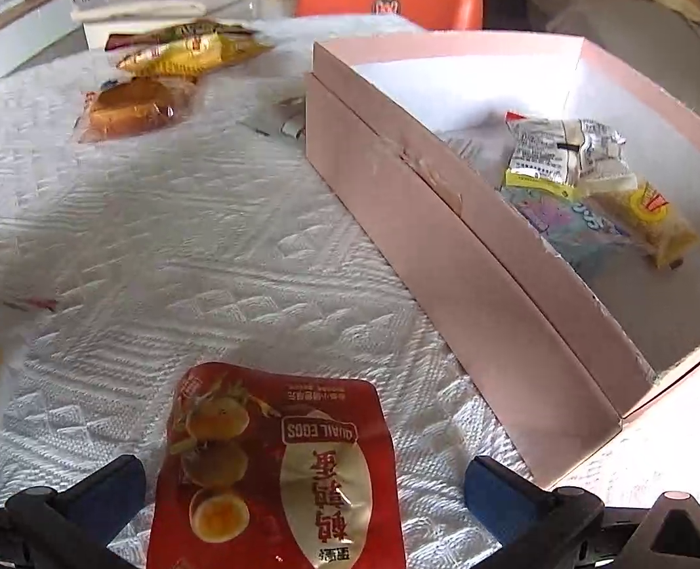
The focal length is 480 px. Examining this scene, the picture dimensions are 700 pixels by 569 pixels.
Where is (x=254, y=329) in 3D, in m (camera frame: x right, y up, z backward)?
(-0.036, -0.017, -0.183)

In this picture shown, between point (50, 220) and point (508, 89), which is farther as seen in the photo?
point (508, 89)

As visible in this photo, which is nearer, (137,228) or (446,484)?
(446,484)

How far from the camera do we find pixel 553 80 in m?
0.29

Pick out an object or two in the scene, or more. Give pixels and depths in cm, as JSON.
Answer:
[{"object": "table", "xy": [180, 242], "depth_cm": 21.2}]

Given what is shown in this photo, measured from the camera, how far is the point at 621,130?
0.27 metres

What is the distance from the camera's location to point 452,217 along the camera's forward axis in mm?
157

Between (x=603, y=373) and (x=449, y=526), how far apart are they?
6.7 cm

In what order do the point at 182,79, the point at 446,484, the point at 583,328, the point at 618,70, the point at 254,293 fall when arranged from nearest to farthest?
the point at 583,328, the point at 446,484, the point at 254,293, the point at 618,70, the point at 182,79

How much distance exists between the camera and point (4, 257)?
0.680 ft

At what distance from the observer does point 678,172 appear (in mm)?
238

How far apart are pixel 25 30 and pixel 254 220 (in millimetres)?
2252

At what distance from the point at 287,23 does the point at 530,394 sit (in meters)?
0.40

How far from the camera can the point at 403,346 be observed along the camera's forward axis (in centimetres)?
18.1

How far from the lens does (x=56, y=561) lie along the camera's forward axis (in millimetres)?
55

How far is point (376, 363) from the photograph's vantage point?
0.576 ft

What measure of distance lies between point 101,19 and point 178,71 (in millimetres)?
747

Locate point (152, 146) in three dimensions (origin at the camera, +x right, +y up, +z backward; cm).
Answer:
(-11.4, 8.4, -26.5)
